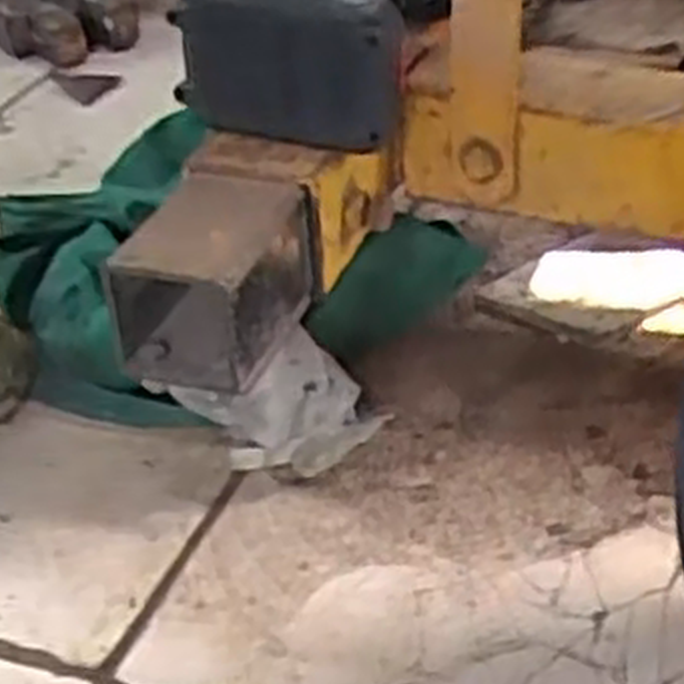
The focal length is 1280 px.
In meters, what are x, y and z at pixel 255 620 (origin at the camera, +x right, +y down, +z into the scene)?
(-0.041, 0.135, 0.616)

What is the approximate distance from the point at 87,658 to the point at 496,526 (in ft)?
0.706

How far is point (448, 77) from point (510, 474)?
220 mm

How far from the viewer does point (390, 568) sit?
0.641 metres

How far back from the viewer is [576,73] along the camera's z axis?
2.295 ft

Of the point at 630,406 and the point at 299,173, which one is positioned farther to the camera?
the point at 630,406

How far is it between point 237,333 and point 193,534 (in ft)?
0.458

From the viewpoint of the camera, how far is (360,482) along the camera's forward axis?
27.50 inches

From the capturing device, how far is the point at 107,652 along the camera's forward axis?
1.991ft

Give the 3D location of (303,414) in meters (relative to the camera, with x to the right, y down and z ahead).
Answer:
(-0.019, 0.038, 0.664)

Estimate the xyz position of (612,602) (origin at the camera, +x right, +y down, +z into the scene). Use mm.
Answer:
(132, 127, 612)

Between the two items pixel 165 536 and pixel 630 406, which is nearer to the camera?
pixel 165 536

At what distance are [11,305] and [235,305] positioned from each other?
12.57 inches

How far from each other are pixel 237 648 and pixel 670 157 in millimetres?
334

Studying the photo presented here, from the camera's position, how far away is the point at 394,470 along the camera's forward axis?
2.313ft

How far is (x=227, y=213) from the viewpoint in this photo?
61.4 centimetres

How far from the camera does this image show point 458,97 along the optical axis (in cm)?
70.7

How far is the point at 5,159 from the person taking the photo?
1052mm

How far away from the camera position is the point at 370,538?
2.169ft

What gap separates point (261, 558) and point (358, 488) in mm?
71
